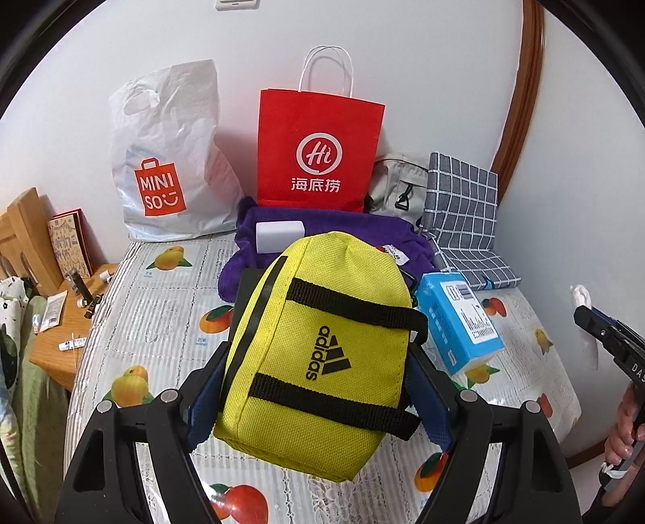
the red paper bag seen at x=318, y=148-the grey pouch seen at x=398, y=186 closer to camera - The red paper bag.
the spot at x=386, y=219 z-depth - 0.526 m.
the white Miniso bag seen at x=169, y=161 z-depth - 0.292 m.
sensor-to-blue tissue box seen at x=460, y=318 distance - 0.311 m.
